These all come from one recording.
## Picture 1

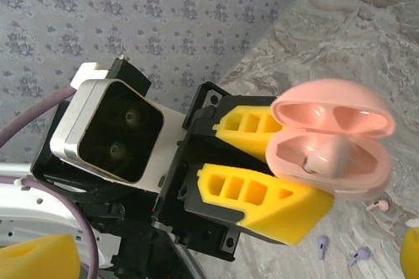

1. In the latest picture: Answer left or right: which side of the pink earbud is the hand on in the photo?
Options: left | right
left
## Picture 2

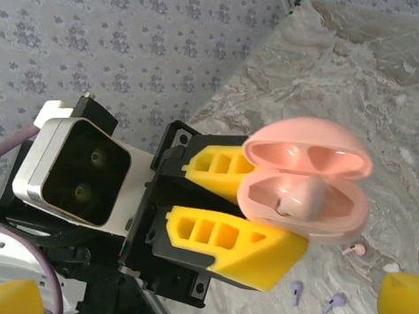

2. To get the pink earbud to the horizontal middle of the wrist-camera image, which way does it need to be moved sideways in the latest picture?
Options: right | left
left
